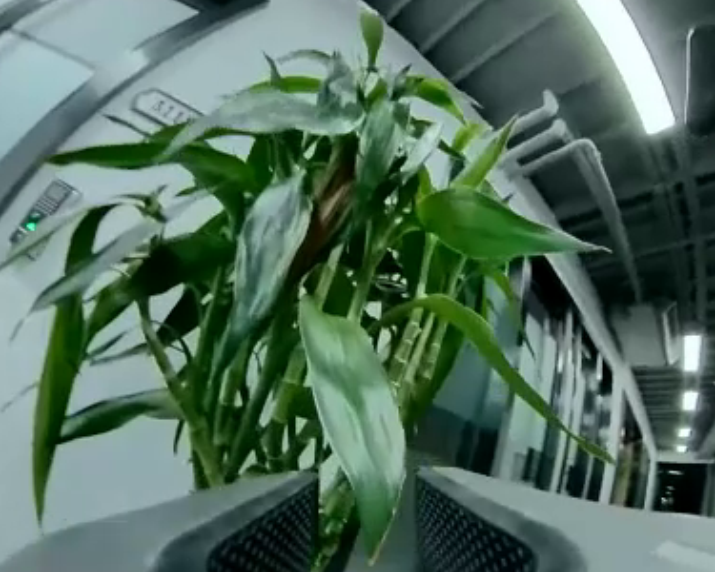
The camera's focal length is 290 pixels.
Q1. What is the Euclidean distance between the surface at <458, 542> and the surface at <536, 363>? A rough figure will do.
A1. 72 inches

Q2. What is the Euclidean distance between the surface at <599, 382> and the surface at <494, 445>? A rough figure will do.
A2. 75 inches

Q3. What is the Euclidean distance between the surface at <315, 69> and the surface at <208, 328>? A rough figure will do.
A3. 45 inches

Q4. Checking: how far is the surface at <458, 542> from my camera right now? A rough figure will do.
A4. 3 inches

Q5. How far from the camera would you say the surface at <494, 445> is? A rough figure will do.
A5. 41 inches

